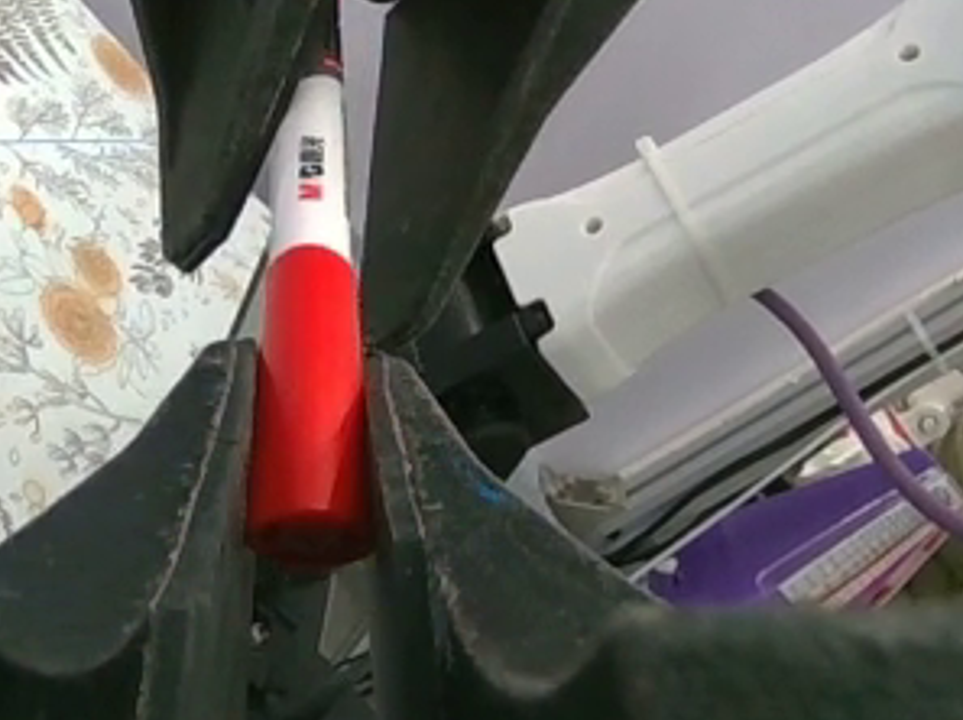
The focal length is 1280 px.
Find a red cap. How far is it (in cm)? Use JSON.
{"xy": [306, 384], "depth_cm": 12.8}
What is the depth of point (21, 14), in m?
0.62
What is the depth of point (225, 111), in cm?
17.7
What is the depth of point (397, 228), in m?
0.19
